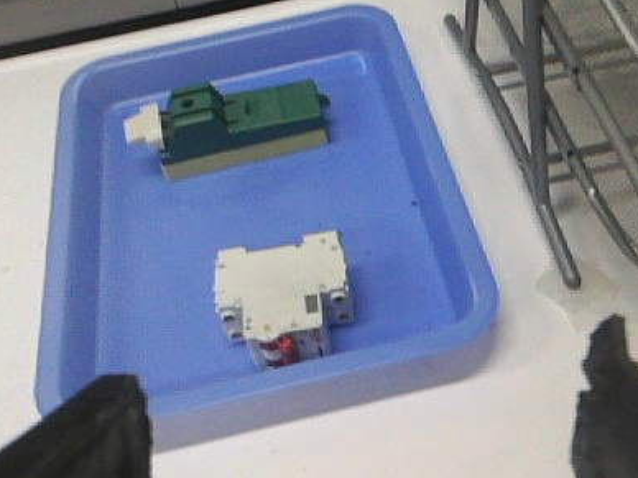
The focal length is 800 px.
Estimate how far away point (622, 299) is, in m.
0.471
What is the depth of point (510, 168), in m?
0.549
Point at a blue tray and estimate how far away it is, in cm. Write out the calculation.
Position in the image: (137, 239)
Edges: (48, 256), (449, 167)
Span in the image = √((449 - 48)² + (256 - 167)²) = 411 px
Actual span ≈ 25.8 cm
Depth = focal length × actual span / span in the image = 800 × 25.8 / 411 = 50.2 cm
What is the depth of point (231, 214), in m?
0.549
